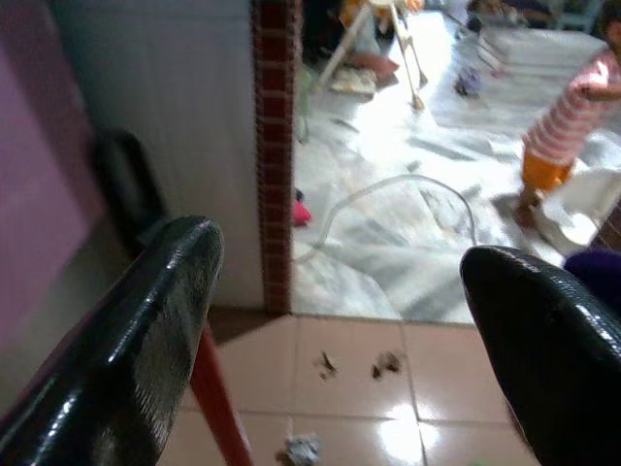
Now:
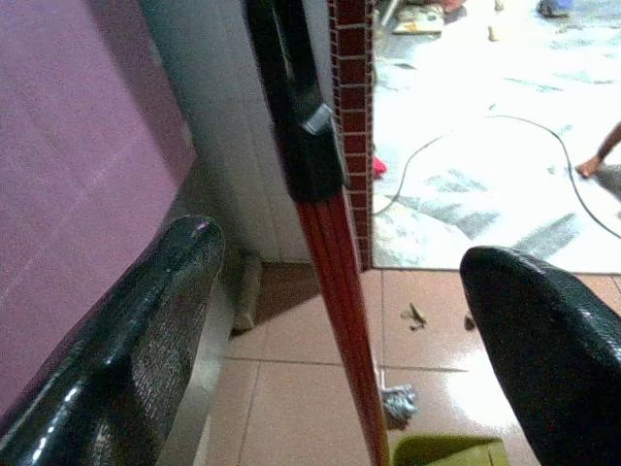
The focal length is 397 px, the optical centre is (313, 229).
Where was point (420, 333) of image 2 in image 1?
[330, 381]
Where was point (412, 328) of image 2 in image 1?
[323, 376]
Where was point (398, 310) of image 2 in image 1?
[310, 357]
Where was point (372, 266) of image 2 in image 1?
[289, 312]
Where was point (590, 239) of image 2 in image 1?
hidden
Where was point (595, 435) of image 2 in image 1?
on the gripper
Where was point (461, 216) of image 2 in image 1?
[376, 268]
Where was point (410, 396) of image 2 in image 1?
[315, 445]
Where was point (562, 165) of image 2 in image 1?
[466, 226]
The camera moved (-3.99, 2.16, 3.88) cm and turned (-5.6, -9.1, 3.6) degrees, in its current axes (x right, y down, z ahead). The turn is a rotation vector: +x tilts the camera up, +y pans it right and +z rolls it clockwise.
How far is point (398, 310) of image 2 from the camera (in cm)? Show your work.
In image 1: (310, 357)
Lens distortion: small
With the camera's turn undone = (310, 357) rotated by (5.6, 9.1, -3.6) degrees = (380, 315)
Shift in x = 380 − 398 = -18 px
Pixels from centre = 380 − 313 = 67 px
Depth = (focal length × move right − pixels from centre × move ahead) ÷ shift = (397 × (-3.99) − 67 × 3.88) ÷ (-18) = (-1584.03 − 259.96) ÷ (-18) = -1843.99 ÷ (-18) = 102.4 cm
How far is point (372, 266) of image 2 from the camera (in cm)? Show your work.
In image 1: (289, 312)
Lens distortion: small
With the camera's turn undone = (289, 312) rotated by (5.6, 9.1, -3.6) degrees = (356, 272)
Shift in x = 356 − 372 = -16 px
Pixels from centre = 356 − 313 = 43 px
Depth = (focal length × move right − pixels from centre × move ahead) ÷ shift = (397 × (-3.99) − 43 × 3.88) ÷ (-16) = (-1584.03 − 166.84) ÷ (-16) = -1750.87 ÷ (-16) = 109.4 cm
